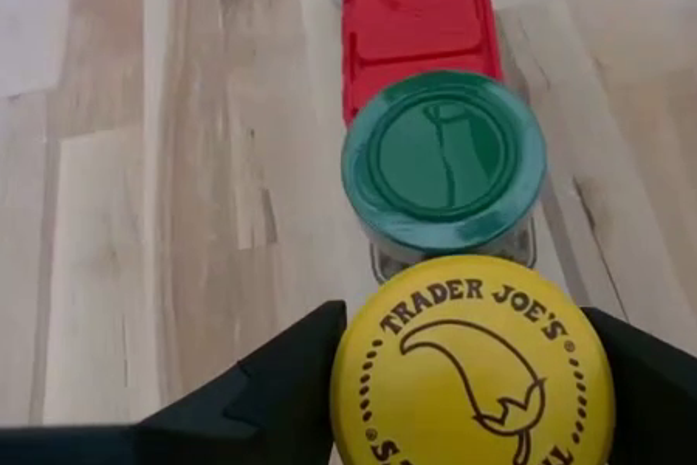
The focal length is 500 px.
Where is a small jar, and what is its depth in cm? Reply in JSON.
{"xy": [443, 151], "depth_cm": 10.5}
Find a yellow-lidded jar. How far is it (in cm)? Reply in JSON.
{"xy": [474, 397], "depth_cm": 8.1}
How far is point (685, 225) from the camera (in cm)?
20.4
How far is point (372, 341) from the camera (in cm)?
8.5
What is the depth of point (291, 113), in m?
0.240
